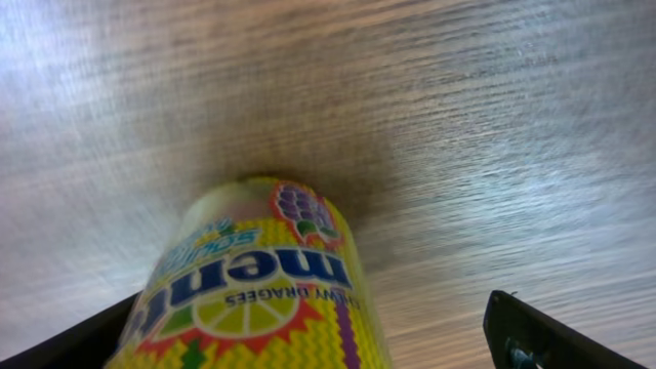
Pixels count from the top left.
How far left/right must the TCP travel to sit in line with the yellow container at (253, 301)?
1.2 centimeters left.
